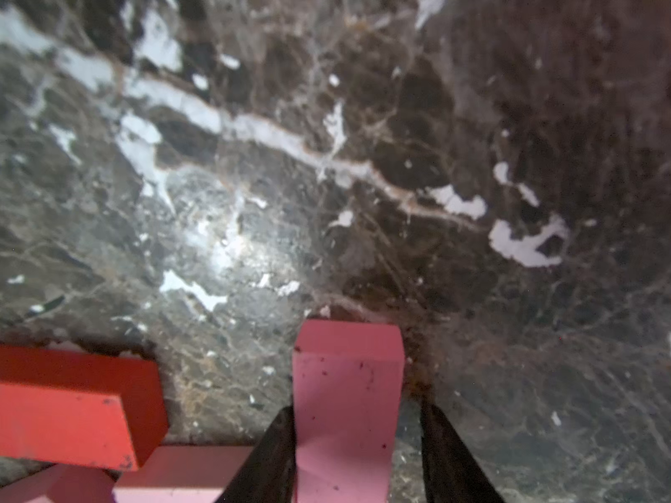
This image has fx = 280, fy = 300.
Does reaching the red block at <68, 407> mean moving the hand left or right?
left
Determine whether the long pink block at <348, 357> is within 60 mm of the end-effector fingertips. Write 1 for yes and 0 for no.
1
